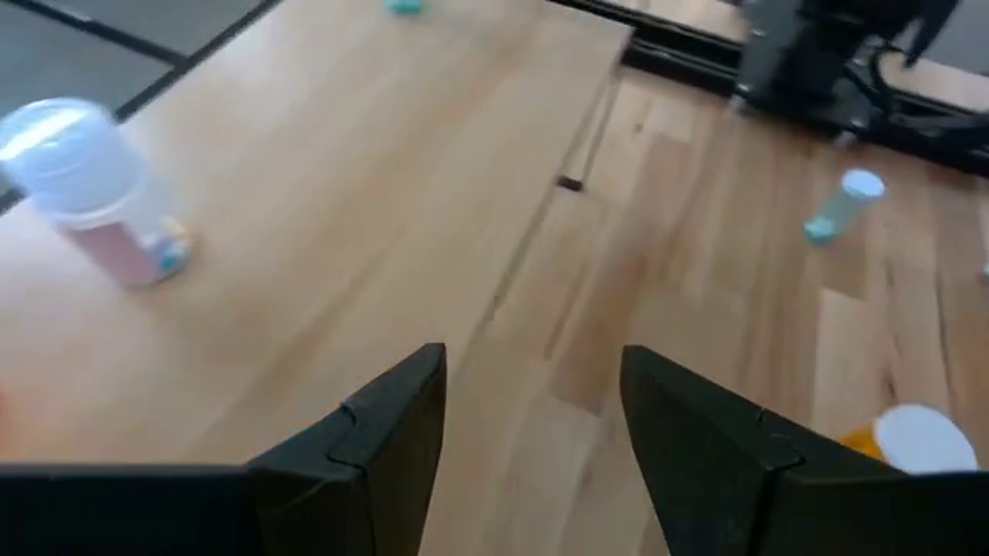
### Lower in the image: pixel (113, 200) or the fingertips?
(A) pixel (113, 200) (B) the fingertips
(B)

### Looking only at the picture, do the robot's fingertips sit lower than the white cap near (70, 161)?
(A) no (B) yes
(B)

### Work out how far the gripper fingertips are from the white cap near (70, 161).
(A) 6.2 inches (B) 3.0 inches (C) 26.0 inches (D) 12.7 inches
(A)

